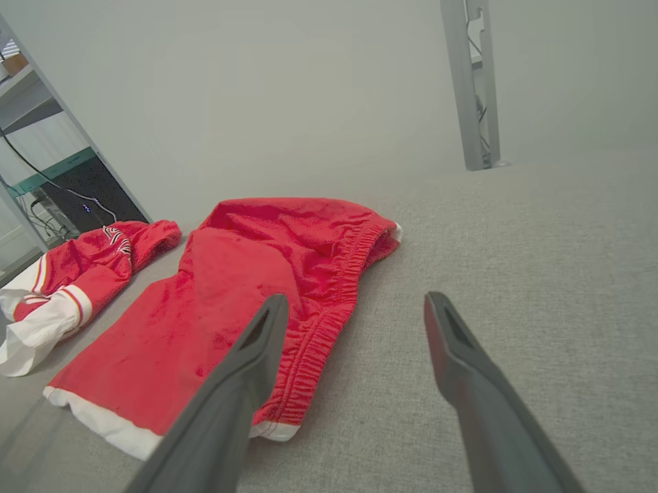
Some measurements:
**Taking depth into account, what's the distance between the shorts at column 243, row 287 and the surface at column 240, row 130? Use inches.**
It comes to 26.4 in.

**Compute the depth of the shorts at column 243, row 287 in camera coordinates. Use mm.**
It's roughly 220 mm from the lens.

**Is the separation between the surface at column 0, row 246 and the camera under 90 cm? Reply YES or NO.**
NO

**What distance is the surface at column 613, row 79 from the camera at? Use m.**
Estimated at 0.506 m.

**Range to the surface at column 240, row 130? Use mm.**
I'd estimate 806 mm.

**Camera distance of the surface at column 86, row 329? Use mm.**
I'd say 390 mm.

